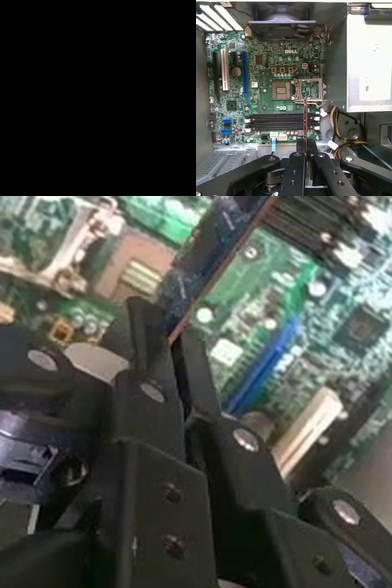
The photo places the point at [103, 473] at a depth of 98mm.
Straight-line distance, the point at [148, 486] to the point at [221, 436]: 33mm.
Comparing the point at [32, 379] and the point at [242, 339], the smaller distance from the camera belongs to the point at [32, 379].
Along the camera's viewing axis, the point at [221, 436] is 122mm out.
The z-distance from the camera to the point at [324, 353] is 388mm.
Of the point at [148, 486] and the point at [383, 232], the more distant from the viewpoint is the point at [383, 232].
